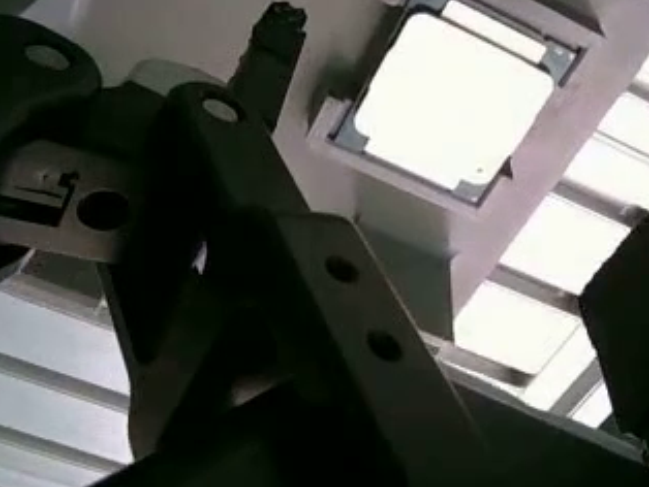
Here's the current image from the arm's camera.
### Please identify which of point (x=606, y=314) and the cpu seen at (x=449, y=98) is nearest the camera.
Point (x=606, y=314)

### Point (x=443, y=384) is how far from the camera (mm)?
78 millimetres

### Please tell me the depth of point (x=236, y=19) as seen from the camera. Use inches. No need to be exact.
9 inches

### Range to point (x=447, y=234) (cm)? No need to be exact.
26 centimetres

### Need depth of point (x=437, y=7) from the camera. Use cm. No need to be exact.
20 centimetres

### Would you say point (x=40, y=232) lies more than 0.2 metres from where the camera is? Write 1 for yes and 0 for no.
0

